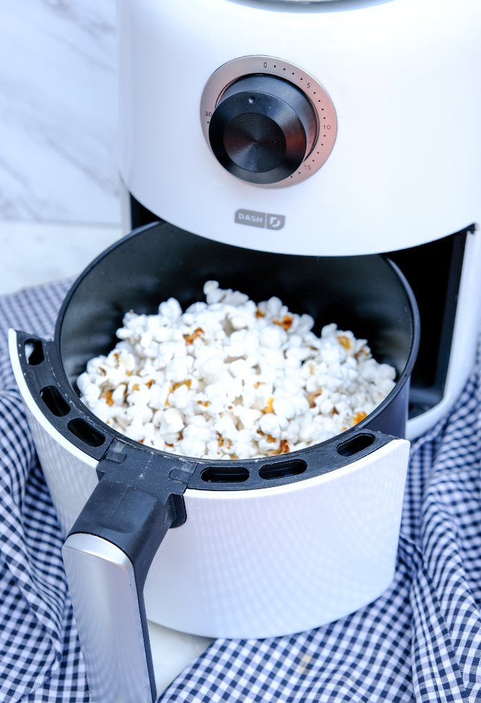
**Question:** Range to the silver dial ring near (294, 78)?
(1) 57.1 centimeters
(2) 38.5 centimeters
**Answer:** 1

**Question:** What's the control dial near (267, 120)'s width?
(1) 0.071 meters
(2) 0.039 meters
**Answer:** 1

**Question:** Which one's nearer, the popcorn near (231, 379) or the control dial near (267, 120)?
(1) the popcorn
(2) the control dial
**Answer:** 2

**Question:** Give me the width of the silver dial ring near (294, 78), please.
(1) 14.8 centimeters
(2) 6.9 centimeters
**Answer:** 2

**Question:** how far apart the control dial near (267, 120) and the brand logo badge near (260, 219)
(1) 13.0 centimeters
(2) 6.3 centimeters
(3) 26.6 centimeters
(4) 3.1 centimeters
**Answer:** 2

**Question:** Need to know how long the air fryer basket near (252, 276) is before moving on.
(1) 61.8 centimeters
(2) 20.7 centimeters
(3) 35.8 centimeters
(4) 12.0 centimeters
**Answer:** 2

